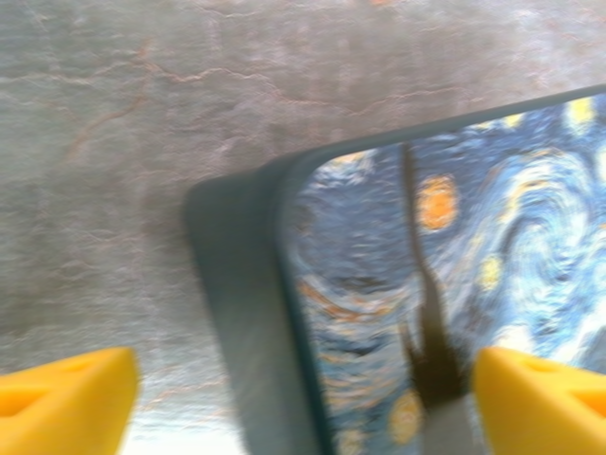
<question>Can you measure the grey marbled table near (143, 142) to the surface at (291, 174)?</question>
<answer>7.6 cm</answer>
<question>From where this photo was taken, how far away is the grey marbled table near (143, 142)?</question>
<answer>11.9 cm</answer>
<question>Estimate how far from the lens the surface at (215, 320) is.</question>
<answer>12.5 cm</answer>
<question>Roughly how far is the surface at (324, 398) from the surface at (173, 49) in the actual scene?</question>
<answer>11.5 cm</answer>
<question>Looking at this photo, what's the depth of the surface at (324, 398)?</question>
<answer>6.9 cm</answer>
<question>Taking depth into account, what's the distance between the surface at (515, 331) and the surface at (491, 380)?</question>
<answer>2.2 cm</answer>
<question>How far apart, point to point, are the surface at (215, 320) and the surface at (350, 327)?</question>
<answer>6.8 cm</answer>
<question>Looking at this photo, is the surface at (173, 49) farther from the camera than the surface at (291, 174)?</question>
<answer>Yes</answer>
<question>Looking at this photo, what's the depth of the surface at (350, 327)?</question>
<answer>7.1 cm</answer>
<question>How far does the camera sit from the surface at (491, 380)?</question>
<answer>8.4 cm</answer>
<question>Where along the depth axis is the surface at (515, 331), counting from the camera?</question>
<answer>10.0 cm</answer>
